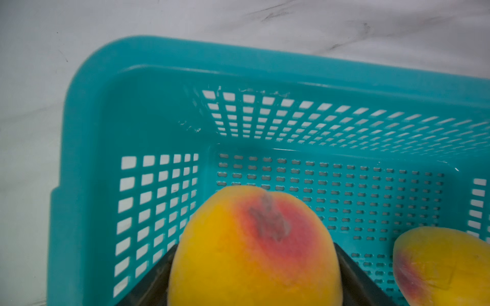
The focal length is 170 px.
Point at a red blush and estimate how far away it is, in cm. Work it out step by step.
Location: (293, 234)
Endpoints: (240, 208), (313, 250)
Size in the image = sqrt((313 - 240)**2 + (250 - 208)**2) = 84 px
Physical size ~ 3.2 cm
Distance from the camera = focal length * physical size / size in the image = 170 * 3.2 / 84 = 6.5 cm
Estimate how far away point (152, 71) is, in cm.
7.4
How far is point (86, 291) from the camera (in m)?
0.074
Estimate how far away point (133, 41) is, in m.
0.071
